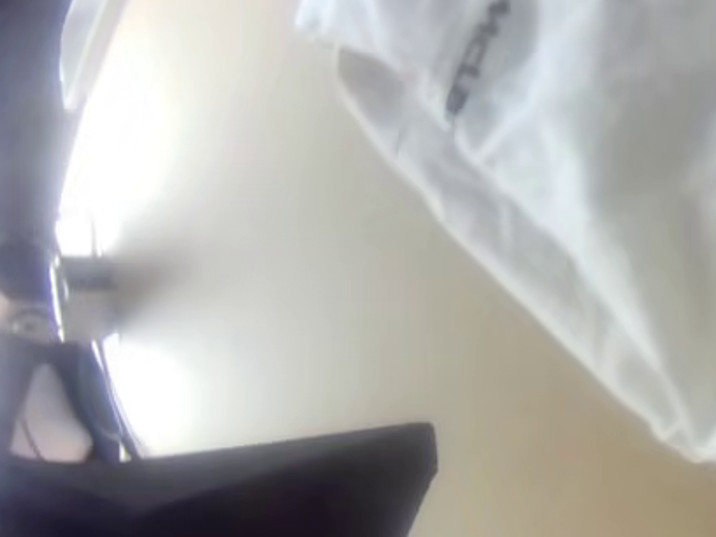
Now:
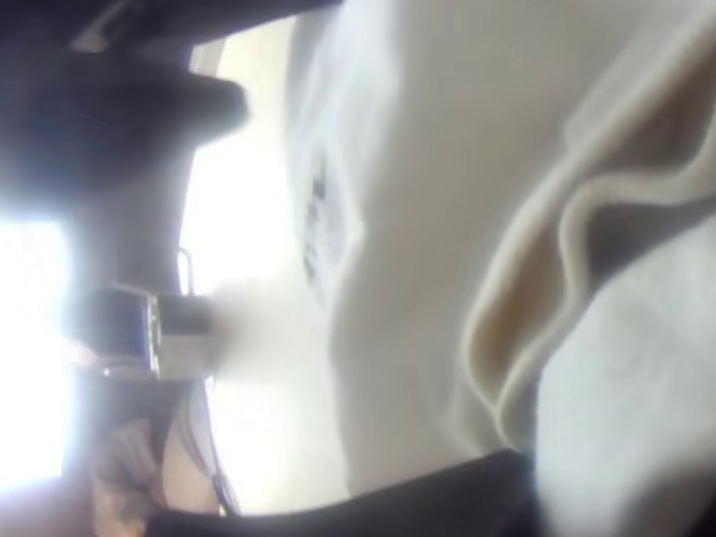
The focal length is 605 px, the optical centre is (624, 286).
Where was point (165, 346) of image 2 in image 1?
[71, 301]
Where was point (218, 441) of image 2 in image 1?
[120, 398]
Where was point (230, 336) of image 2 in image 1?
[144, 289]
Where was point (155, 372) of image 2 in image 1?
[58, 330]
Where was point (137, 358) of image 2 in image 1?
[44, 318]
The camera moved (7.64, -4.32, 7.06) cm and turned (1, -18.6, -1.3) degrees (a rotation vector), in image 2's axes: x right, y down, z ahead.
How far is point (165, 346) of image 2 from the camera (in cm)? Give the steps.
Same point in image 1: (71, 301)
Lens distortion: too large to triangulate
Estimated depth ≈ 43.9 cm
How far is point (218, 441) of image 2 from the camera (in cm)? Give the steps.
Same point in image 1: (120, 398)
Lens distortion: too large to triangulate
Estimated depth ≈ 46.7 cm
